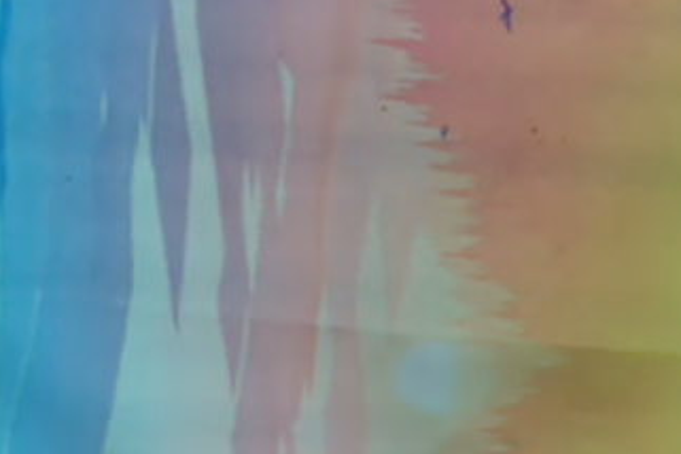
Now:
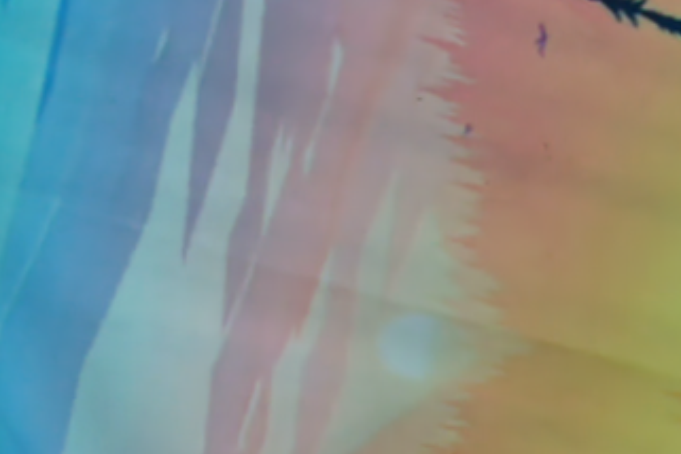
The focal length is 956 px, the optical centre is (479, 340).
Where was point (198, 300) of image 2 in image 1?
[199, 369]
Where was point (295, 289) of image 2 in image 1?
[297, 339]
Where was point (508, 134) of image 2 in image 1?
[491, 128]
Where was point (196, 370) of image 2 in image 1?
[213, 441]
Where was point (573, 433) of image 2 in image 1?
[629, 437]
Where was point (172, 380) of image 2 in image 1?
out of view
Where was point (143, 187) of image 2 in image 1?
[119, 264]
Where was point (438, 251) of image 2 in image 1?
[440, 270]
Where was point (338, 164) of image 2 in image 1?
[314, 199]
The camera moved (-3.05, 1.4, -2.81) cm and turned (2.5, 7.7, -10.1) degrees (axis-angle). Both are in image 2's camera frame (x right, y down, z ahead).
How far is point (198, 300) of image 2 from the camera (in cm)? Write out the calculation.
Match in image 1: (199, 369)
Lens distortion: small
Corrected for the turn = (199, 369) rotated by (-2.5, -7.7, 10.1) degrees = (49, 349)
Disparity in x = 49 - 198 = -149 px
Pixels from centre = 49 - 479 = -430 px
Depth = (focal length × move right - pixels from centre × move ahead) / disparity = (956 × (-3.05) - (-430) × (-2.81)) / (-149) = (-2915.8 - 1208.3) / (-149) = -4124.1 / (-149) = 27.7 cm
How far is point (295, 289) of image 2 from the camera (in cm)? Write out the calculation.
Match in image 1: (297, 339)
Lens distortion: small
Corrected for the turn = (297, 339) rotated by (-2.5, -7.7, 10.1) degrees = (160, 337)
Disparity in x = 160 - 295 = -135 px
Pixels from centre = 160 - 479 = -319 px
Depth = (focal length × move right - pixels from centre × move ahead) / disparity = (956 × (-3.05) - (-319) × (-2.81)) / (-135) = (-2915.8 - 896.39) / (-135) = -3812.19 / (-135) = 28.2 cm
